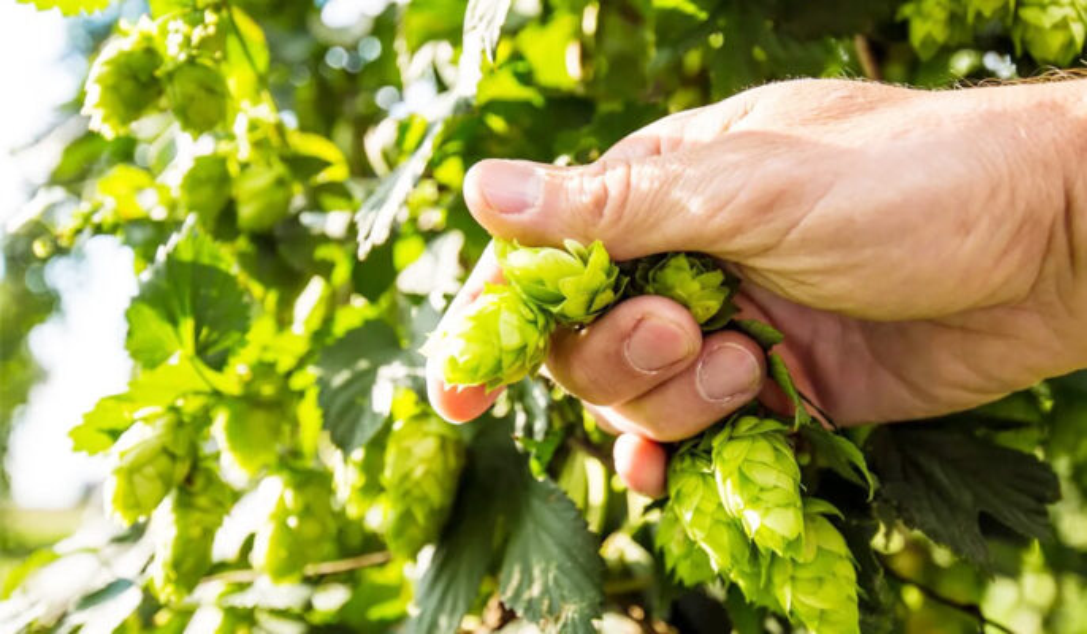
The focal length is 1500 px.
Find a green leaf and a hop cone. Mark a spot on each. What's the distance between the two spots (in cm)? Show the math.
Green leaf: pixel (961, 485), depth ≈ 43.8 cm
Hop cone: pixel (717, 527), depth ≈ 35.5 cm
Gap across the image ≈ 8.1 cm
Depth gap = 43.8 − 35.5 = 8.3 cm
Total distance = √(gap across the image² + depth gap²) = √(8.1² + 8.3²) = 11.6 cm
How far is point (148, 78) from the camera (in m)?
0.474
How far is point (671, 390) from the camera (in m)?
0.407
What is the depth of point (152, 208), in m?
0.529
